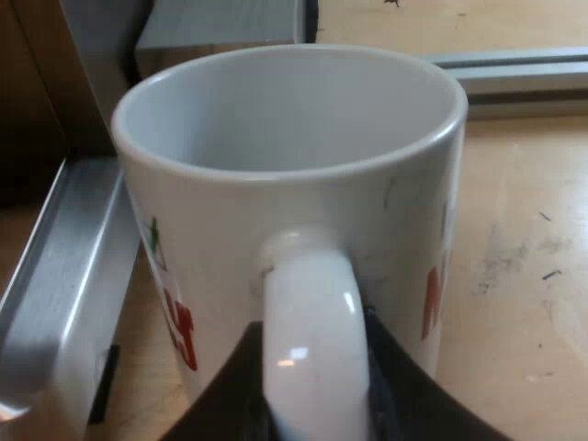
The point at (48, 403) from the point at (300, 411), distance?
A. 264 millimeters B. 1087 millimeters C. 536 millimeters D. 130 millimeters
D. 130 millimeters
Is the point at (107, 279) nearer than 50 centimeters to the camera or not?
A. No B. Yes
B. Yes
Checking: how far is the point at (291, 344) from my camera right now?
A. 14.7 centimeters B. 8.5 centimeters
B. 8.5 centimeters
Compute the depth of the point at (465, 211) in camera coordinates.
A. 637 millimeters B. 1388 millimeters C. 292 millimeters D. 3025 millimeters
C. 292 millimeters
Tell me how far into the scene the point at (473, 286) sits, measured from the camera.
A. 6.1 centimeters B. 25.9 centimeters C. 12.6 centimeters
B. 25.9 centimeters
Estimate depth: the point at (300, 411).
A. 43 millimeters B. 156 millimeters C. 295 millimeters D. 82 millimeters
D. 82 millimeters
